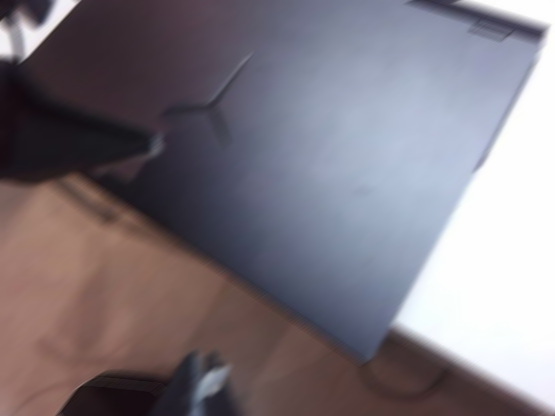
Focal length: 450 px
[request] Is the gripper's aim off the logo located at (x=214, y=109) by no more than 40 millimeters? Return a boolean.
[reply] False
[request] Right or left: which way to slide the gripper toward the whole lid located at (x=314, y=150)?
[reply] Right.
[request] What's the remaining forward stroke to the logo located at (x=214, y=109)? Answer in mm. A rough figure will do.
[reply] Roughly 254 millimeters.
